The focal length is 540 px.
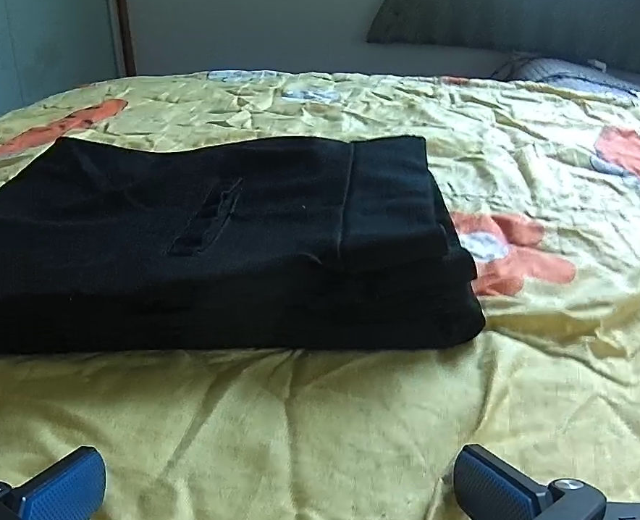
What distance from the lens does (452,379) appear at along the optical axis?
0.189 m

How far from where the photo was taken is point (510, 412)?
17.4 cm

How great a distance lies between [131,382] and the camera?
0.614ft

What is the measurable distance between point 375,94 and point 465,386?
0.488 metres

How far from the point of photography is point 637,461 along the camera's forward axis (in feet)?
0.491

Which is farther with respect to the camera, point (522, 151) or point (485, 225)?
point (522, 151)

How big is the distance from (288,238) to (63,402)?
0.110 meters

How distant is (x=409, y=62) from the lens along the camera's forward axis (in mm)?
1390

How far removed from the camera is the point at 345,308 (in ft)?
0.668

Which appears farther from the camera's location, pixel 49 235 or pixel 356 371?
pixel 49 235

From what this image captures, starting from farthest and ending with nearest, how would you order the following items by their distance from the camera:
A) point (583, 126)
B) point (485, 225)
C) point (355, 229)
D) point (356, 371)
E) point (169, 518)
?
point (583, 126), point (485, 225), point (355, 229), point (356, 371), point (169, 518)

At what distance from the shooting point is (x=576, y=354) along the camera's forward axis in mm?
198

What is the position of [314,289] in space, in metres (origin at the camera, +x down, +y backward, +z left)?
(0.011, -0.200, 0.002)

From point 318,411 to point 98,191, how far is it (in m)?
0.209

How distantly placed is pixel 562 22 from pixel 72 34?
128.2 cm

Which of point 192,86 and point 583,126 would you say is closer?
point 583,126

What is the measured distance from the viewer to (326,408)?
17.7cm

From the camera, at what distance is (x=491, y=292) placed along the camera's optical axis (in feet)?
0.772

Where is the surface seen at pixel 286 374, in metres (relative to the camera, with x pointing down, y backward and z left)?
(0.041, -0.192, 0.012)

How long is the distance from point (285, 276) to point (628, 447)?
138mm

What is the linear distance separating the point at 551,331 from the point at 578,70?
109.5 cm

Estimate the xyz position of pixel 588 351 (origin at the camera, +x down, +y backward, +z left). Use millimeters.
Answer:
(34, -198, -110)

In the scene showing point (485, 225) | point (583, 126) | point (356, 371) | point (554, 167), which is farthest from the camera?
point (583, 126)
